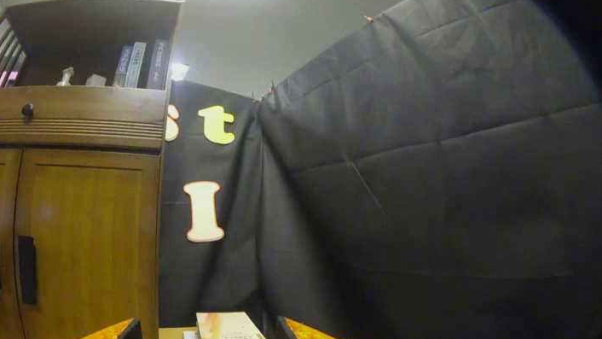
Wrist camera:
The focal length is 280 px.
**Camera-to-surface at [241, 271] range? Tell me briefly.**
Maybe 1.11 meters.

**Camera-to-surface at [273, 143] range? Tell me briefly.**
Maybe 1.31 meters.

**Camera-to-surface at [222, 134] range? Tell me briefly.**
Maybe 1.34 meters.

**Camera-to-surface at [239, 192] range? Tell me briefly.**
Maybe 1.26 meters.

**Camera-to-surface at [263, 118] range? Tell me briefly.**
Maybe 1.44 meters.

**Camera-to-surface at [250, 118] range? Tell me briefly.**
Maybe 1.48 meters.

